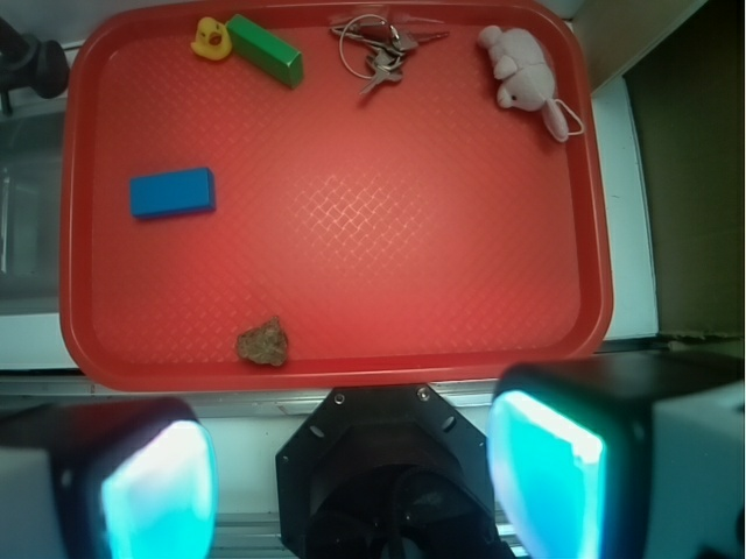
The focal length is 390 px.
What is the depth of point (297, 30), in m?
0.31
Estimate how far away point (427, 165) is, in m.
0.30
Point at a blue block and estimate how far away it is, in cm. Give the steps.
Position in the image: (174, 192)
Edge pixels: (169, 172), (174, 214)
Apparent size = sqrt((174 - 169)**2 + (214 - 172)**2) = 42 px
Physical size ~ 3.3 cm
Depth = focal length * physical size / apparent size = 390 * 3.3 / 42 = 30.6 cm
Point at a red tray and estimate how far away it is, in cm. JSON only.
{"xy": [350, 348], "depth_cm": 28.8}
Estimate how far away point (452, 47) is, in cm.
30.9
